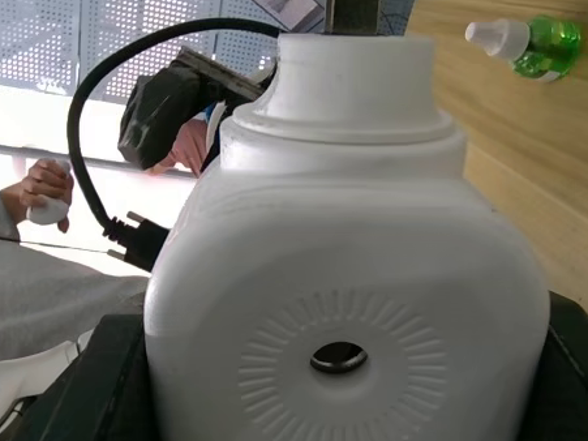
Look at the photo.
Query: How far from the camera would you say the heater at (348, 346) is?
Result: 77 mm
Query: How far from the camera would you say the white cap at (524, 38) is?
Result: 375 mm
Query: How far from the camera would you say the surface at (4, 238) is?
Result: 879 mm
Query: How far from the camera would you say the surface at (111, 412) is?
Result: 60 mm
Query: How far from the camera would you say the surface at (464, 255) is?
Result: 65 mm
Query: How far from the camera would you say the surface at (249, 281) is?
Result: 66 mm
